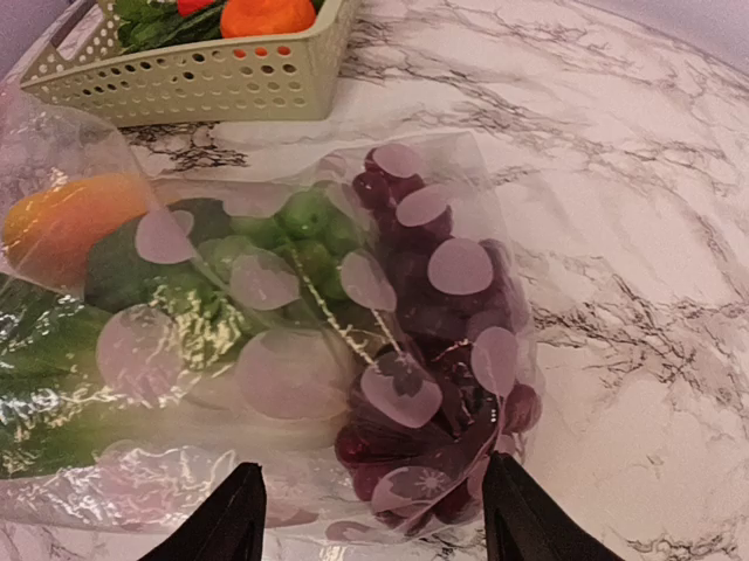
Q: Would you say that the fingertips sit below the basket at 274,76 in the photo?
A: Yes.
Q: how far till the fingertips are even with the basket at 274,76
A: 8.1 inches.
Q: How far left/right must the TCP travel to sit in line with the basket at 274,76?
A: 2.4 inches to the left.
